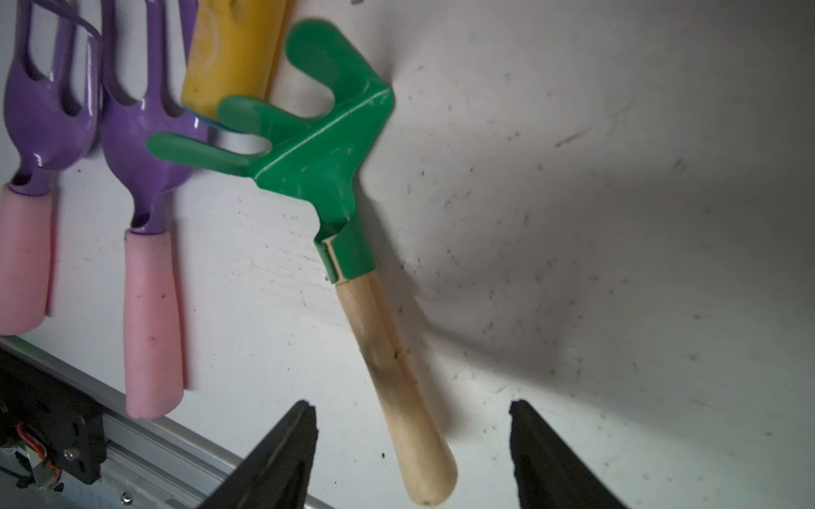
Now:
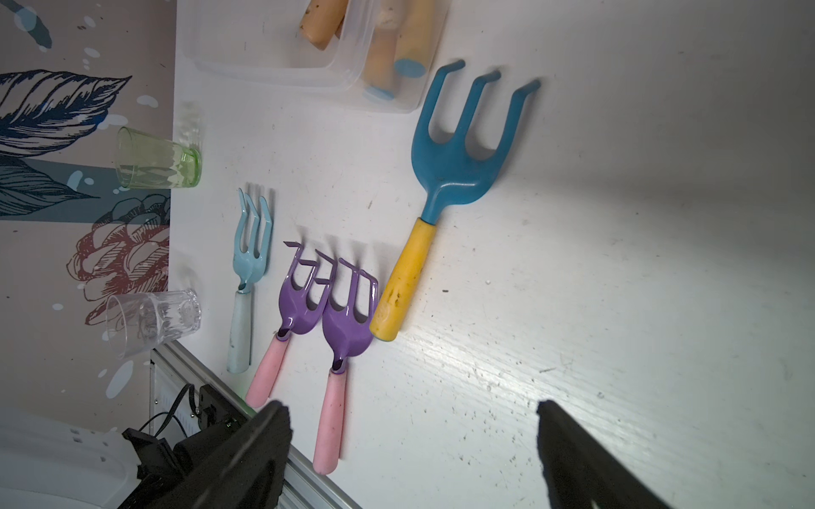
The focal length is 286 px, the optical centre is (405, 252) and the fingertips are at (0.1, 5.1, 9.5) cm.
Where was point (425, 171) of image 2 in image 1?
out of view
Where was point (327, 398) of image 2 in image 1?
[130, 283]
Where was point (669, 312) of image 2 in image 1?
out of view
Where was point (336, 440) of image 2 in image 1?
[167, 359]
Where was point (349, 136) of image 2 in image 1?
out of view
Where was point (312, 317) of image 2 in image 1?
[76, 131]
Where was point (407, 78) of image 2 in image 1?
out of view
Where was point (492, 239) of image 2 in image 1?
out of view
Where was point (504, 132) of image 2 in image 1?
out of view
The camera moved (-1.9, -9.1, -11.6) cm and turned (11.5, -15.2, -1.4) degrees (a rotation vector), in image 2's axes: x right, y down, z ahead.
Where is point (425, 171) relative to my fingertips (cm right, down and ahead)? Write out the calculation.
Same point in image 1: out of view, so can't triangulate
Estimated depth ≈ 21.7 cm
Right of the camera ≈ 1.5 cm
Down from the camera ≈ -5.7 cm
From the fingertips = (right, down, depth) - fingertips = (1.5, -5.7, 21.7) - (0.1, 5.1, 9.5) = (1.4, -10.8, 12.2) cm
Is that point where the fingertips would close? no
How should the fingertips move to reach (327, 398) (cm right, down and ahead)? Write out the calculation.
Same point in image 1: (130, 283)
Lens distortion: small
Corrected for the turn = (130, 283) rotated by (-11.5, 15.2, 1.4) degrees = (241, 327)
Shift in x = 241 - 327 = -86 px
Pixels from centre = 241 - 405 = -164 px
Depth = (focal length × move right - pixels from centre × move ahead) / shift = (286 × (-1.9) - (-164) × (-11.6)) / (-86) = (-543.4 - 1902.4) / (-86) = -2445.8 / (-86) = 28.4 cm
Right of the camera ≈ -7.9 cm
Down from the camera ≈ 13.5 cm
From the fingertips = (right, down, depth) - fingertips = (-7.9, 13.5, 28.4) - (0.1, 5.1, 9.5) = (-8.0, 8.4, 18.9) cm
Is that point where the fingertips would close? no
